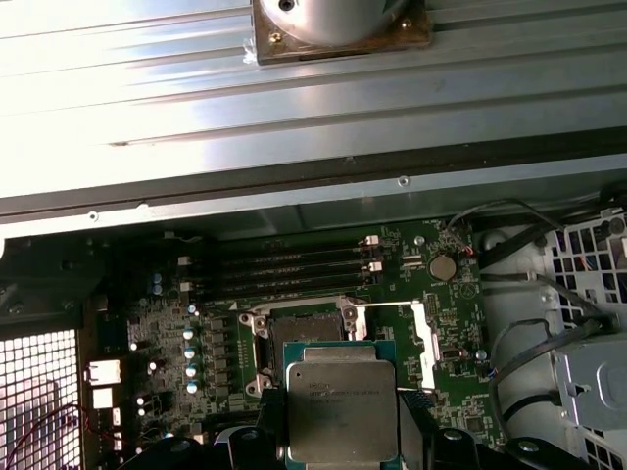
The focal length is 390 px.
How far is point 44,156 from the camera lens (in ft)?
1.098

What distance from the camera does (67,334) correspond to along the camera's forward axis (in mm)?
269

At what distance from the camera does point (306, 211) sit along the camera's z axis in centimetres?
24.4

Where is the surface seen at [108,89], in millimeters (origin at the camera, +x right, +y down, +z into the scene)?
(-181, -133, 338)

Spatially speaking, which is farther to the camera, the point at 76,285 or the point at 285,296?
the point at 285,296

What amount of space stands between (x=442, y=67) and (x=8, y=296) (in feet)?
1.127

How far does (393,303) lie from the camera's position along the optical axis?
307 mm

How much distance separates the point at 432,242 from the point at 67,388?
287 millimetres

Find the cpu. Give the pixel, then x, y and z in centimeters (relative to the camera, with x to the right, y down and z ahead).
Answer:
(341, 411), at (1.1, 6.5, 14.7)

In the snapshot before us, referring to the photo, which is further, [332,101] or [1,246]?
[332,101]

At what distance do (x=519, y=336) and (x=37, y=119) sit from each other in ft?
1.483

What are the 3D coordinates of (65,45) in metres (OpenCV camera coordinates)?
(-0.223, -0.175, 0.344)

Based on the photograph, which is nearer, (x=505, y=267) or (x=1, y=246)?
(x=1, y=246)

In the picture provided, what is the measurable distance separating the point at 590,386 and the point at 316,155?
24.2cm

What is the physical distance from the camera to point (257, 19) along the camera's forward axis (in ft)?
1.100

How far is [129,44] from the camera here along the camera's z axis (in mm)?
342

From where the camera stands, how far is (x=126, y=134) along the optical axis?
0.333 metres

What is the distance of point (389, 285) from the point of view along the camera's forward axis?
310 mm
